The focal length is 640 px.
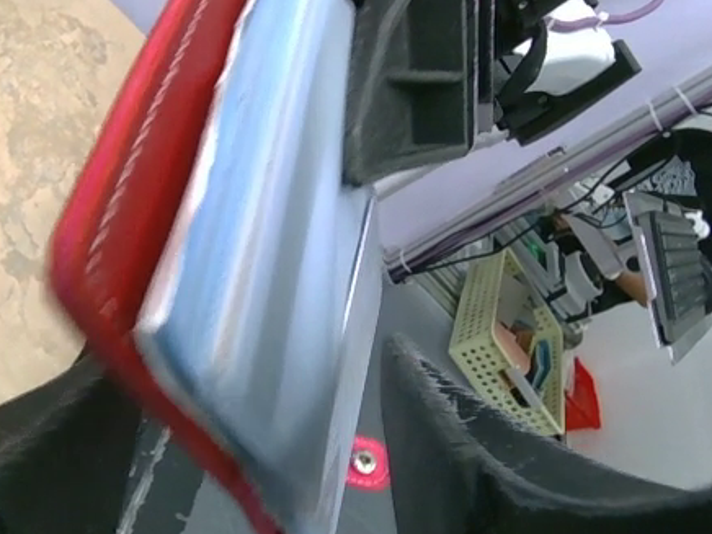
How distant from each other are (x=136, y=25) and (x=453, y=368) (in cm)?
67.7

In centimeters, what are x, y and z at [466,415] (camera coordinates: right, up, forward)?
(1.6, -2.2, 9.8)

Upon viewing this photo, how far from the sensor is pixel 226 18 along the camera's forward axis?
0.090 m

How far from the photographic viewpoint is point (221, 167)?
8.3 centimetres

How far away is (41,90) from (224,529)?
458 millimetres

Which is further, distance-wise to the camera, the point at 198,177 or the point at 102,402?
the point at 102,402

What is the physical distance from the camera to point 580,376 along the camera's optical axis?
11.613 ft

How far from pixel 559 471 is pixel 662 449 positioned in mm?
3316

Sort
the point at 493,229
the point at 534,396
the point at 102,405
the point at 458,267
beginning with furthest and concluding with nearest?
the point at 458,267, the point at 534,396, the point at 493,229, the point at 102,405

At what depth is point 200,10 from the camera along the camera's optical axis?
83mm

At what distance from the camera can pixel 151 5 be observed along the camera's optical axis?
0.798m

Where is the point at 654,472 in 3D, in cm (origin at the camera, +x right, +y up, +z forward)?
(131.3, -90.8, 295.6)

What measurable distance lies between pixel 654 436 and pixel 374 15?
332.2 cm

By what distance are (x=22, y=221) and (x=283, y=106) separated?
510mm

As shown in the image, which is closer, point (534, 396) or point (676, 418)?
point (534, 396)

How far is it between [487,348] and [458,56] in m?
0.823

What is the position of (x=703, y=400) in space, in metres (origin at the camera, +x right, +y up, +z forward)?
(1.554, -0.599, 3.008)

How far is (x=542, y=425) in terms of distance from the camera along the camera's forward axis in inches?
39.47

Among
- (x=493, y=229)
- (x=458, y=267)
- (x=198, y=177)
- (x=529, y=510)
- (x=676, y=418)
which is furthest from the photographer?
(x=676, y=418)

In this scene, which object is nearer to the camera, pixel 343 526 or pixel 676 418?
pixel 343 526

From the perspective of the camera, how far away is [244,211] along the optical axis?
0.088 metres

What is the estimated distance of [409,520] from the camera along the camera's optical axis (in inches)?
4.40

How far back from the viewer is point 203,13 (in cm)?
8.3
